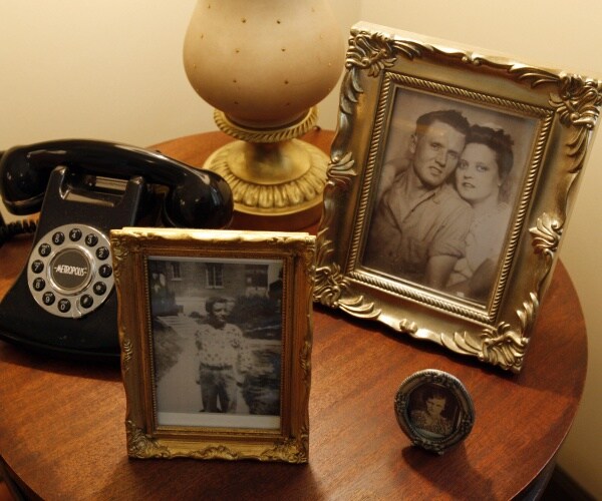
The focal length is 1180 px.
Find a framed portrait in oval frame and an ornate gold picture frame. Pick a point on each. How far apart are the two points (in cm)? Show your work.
Framed portrait in oval frame: pixel (434, 410), depth ≈ 104.5 cm
Ornate gold picture frame: pixel (215, 342), depth ≈ 102.5 cm
Difference across the image ≈ 20.3 cm
Depth difference = 104.5 - 102.5 = 2.0 cm
Distance = sqrt(difference across the image^2 + depth difference^2) = sqrt(20.3^2 + 2.0^2) = 20.4 cm
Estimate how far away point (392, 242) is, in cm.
117.1
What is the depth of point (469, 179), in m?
1.114
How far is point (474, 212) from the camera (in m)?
1.122
